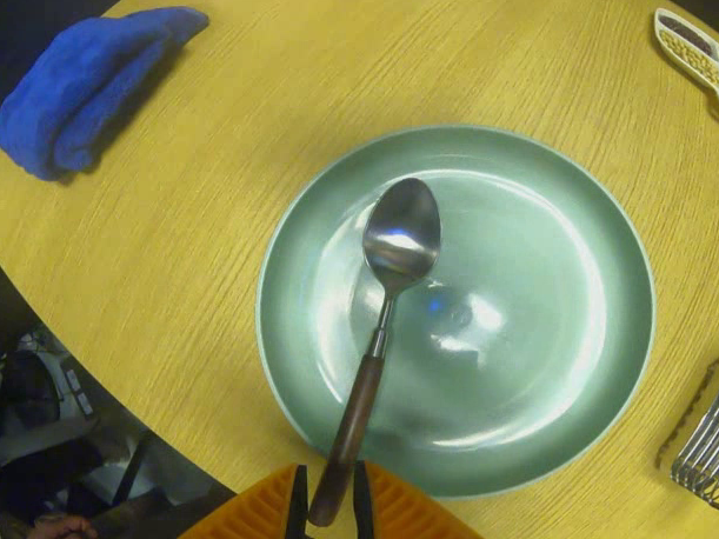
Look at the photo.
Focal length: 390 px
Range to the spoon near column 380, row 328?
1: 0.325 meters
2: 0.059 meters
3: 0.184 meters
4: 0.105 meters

3

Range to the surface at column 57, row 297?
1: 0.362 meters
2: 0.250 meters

2

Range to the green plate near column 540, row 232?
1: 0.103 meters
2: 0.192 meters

2

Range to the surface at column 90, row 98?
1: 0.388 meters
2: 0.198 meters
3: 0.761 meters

2

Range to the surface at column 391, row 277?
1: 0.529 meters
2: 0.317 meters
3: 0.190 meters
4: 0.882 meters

3

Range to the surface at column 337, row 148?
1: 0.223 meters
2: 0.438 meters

1

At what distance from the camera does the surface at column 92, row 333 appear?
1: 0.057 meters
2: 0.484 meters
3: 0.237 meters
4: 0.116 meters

3

